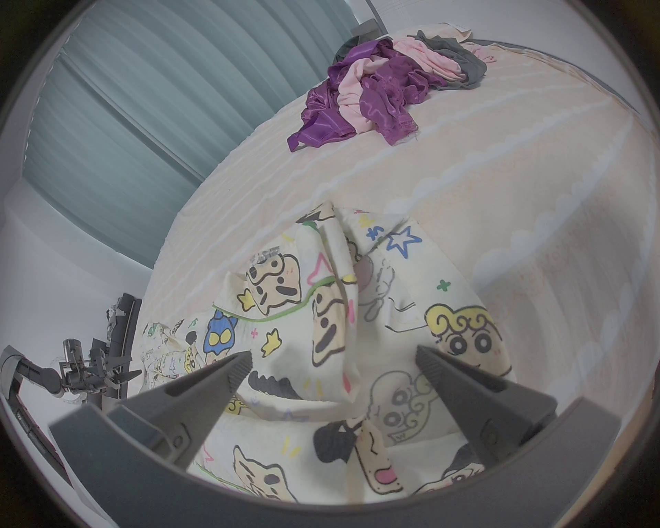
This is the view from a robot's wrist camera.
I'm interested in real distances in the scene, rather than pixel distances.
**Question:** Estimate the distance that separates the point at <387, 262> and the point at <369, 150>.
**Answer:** 0.150 m

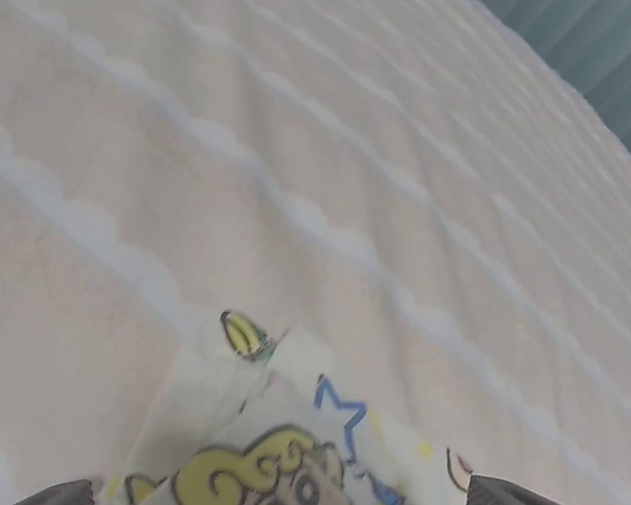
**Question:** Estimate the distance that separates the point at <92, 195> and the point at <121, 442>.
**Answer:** 0.087 m

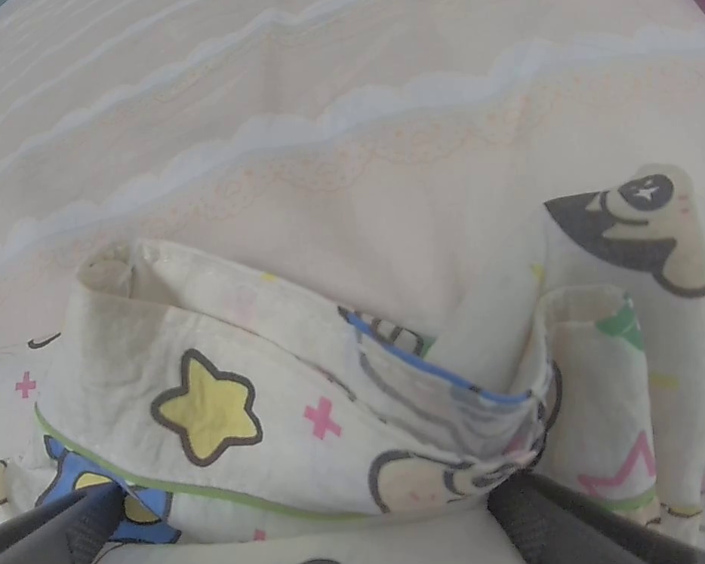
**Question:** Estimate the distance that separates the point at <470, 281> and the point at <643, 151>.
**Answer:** 0.063 m

